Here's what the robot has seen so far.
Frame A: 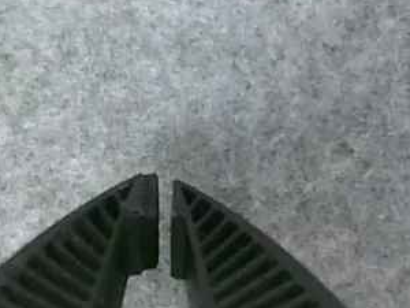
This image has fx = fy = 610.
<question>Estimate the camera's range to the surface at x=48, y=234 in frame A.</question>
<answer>108mm or so.</answer>
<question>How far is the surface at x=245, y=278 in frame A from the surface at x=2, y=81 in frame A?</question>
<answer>Around 73mm, point to point.</answer>
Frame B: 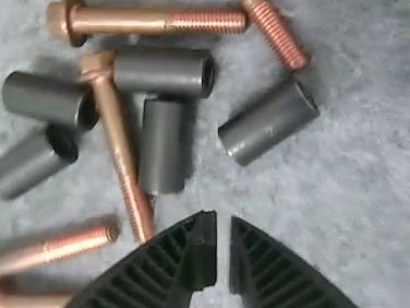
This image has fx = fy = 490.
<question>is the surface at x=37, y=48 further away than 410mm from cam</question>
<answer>no</answer>
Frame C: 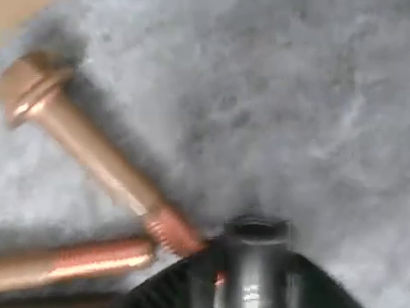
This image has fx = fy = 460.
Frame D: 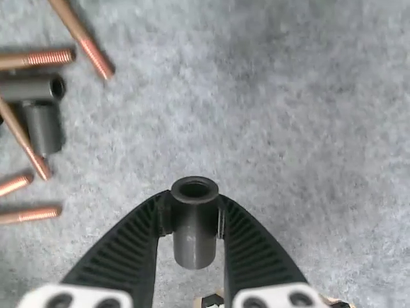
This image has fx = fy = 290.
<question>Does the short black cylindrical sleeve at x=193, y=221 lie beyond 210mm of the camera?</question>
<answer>no</answer>
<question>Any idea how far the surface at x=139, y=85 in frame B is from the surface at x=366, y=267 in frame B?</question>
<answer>109mm</answer>
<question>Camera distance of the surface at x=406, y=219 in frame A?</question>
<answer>About 138mm.</answer>
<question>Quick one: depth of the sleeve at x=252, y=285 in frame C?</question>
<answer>Maybe 110mm.</answer>
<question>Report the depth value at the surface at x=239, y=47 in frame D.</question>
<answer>I'd say 184mm.</answer>
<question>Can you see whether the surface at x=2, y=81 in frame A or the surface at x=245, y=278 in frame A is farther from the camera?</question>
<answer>The surface at x=2, y=81 in frame A lies farther out.</answer>
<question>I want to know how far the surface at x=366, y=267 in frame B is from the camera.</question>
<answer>Roughly 182mm.</answer>
